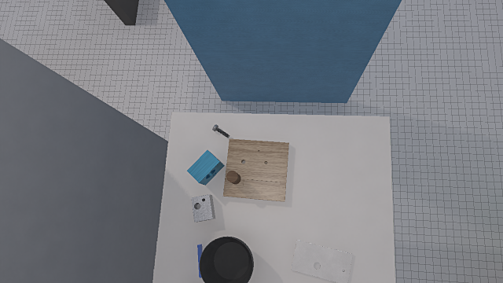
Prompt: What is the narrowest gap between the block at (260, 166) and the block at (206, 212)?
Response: 1.5 in

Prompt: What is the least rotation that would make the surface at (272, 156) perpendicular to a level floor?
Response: 90°

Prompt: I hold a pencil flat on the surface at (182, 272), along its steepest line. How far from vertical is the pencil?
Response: 90°

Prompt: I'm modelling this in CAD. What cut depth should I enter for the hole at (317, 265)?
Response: 0.2 in

